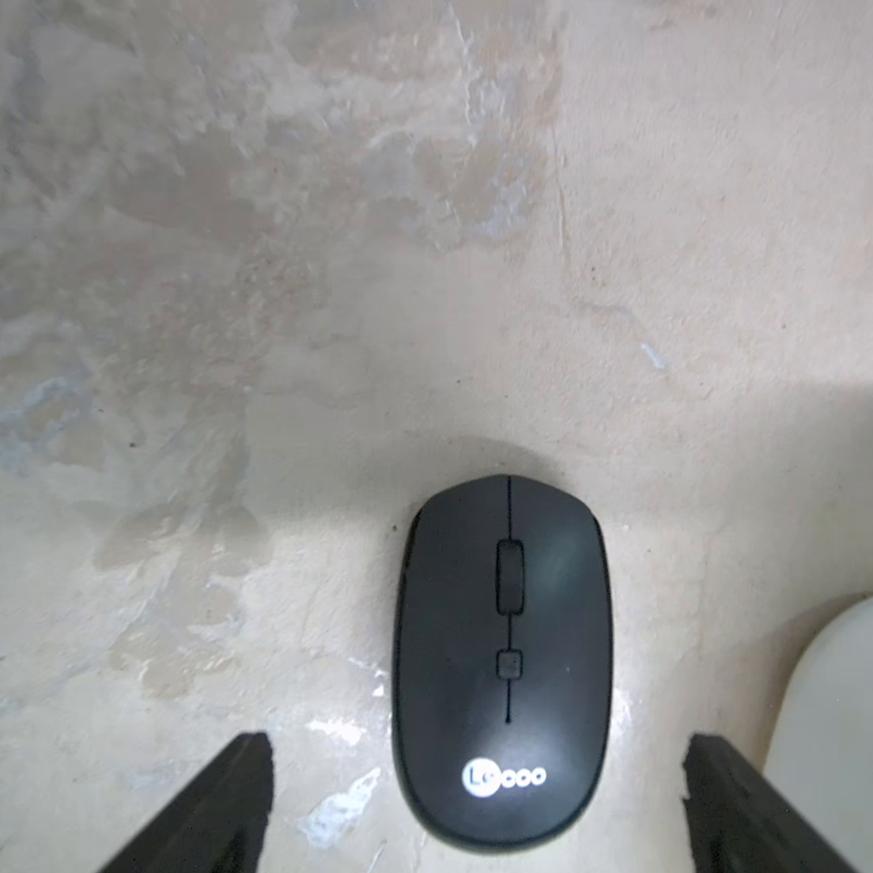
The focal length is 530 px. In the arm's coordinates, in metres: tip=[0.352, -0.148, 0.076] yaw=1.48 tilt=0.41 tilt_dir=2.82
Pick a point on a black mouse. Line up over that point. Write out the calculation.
Black mouse: pixel (502, 655)
Going straight down, the gripper lands at: (475, 677)
Offset right in the picture ≈ 0.007 m
Offset up in the picture ≈ 0.005 m
Picture right, in the arm's axes = (cos(yaw), sin(yaw)) = (cos(1.48), sin(1.48)) = (0.091, 0.996)
Picture up, in the arm's axes = (-sin(yaw), cos(yaw)) = (-0.996, 0.091)
Move = offset right * picture right + offset up * picture up = 0.007 * (0.091, 0.996) + 0.005 * (-0.996, 0.091) = (-0.004, 0.007) m
New position = tip + move = (0.352, -0.148) + (-0.004, 0.007) = (0.348, -0.141) m
Distance to move = sqrt((-0.004)^2 + 0.007^2) = 0.008 m
Already lined up (within 0.02 m)? 0.008 < 0.02, so yes
